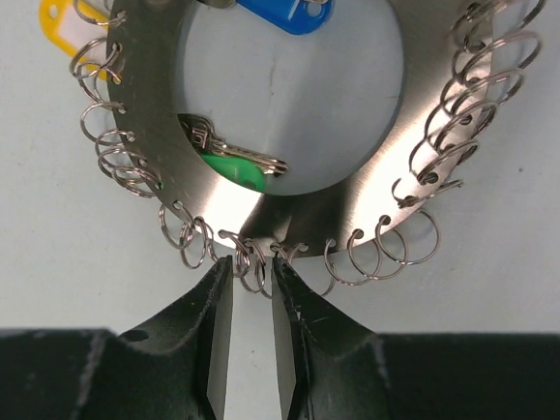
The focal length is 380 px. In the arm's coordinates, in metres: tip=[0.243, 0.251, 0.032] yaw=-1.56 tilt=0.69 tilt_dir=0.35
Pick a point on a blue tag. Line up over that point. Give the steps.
Blue tag: pixel (296, 16)
Going straight down, the gripper lands at: (258, 257)
Gap right in the image ~ 0.014 m
Gap up in the image ~ 0.092 m
Image right, in the arm's axes = (cos(yaw), sin(yaw)) = (cos(-1.56), sin(-1.56)) = (0.011, -1.000)
Image up, in the arm's axes = (-sin(yaw), cos(yaw)) = (1.000, 0.011)
Move = gap right * image right + gap up * image up = 0.014 * (0.011, -1.000) + 0.092 * (1.000, 0.011) = (0.092, -0.013) m
Goal = tip + move = (0.243, 0.251) + (0.092, -0.013) = (0.335, 0.238) m
Length of the move = sqrt(0.092**2 + (-0.013)**2) = 0.093 m
Lined up already (within 0.02 m)? 0.093 >= 0.02, so no
